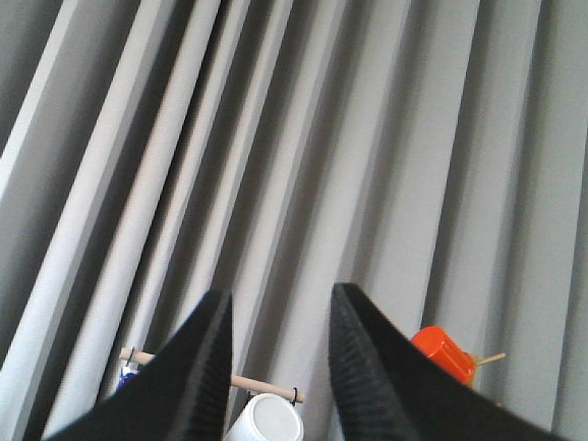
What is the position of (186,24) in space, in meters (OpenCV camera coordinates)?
(-0.192, -0.350, 0.881)

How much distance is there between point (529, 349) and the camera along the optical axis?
97.1cm

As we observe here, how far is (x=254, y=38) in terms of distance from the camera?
34.61 inches

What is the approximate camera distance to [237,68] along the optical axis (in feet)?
2.86

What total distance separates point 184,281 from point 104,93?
0.35 metres

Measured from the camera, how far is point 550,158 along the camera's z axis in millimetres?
1005

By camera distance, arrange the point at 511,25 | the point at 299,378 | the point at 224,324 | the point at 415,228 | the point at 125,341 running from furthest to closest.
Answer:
the point at 511,25 > the point at 415,228 > the point at 299,378 > the point at 125,341 > the point at 224,324

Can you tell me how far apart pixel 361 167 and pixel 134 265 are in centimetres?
40.5

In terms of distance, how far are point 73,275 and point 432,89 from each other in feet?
2.29

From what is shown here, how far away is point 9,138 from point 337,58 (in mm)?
568

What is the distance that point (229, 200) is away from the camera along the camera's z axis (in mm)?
810

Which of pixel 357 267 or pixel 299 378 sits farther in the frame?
pixel 357 267

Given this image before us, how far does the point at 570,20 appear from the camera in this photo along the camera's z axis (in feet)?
3.35

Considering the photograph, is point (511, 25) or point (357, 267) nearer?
point (357, 267)

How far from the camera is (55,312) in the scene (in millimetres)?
723

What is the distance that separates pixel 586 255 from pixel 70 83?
3.347 feet

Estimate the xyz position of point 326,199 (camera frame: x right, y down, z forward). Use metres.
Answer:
(0.056, -0.037, 0.866)

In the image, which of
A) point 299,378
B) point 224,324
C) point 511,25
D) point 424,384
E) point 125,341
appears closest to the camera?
point 424,384

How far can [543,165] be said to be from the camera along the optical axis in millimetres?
1007

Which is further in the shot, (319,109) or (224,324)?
(319,109)

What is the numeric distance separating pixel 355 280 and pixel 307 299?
0.10 m

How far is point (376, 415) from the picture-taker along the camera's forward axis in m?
0.08

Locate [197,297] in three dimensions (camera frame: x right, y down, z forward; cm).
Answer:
(-15.0, 12.0, 78.4)
